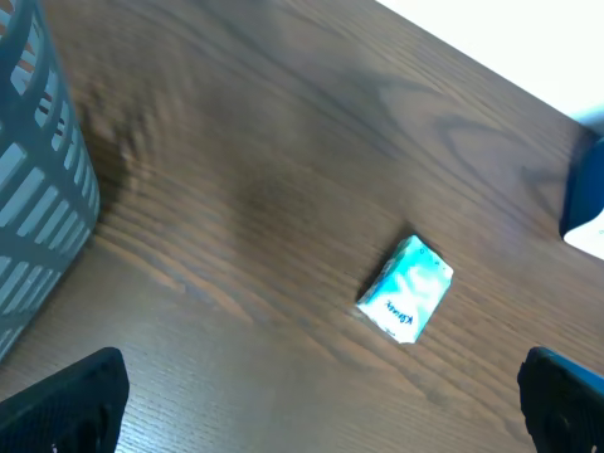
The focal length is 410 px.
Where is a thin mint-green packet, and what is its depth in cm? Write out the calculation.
Pixel: (399, 302)
Endpoints: (381, 329), (435, 253)
Apparent size = sqrt((435 - 381)^2 + (329 - 253)^2) = 93 px
Real size ≈ 7.7 cm
Distance = focal length * real size / apparent size = 410 * 7.7 / 93 = 33.9 cm
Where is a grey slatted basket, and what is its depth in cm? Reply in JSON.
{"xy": [5, 178], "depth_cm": 18.4}
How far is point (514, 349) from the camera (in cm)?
37.9
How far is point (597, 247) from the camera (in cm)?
41.3
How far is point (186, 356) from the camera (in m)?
0.307
